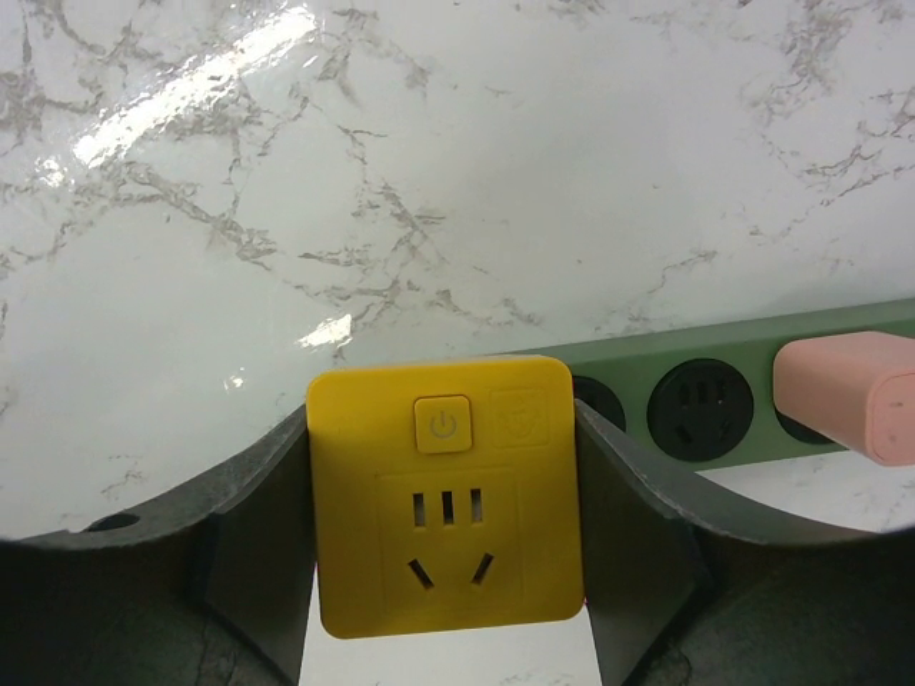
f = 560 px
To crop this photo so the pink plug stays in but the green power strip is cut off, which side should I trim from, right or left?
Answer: Left.
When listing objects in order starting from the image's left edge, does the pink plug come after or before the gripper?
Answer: After.
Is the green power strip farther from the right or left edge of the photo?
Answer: Left.
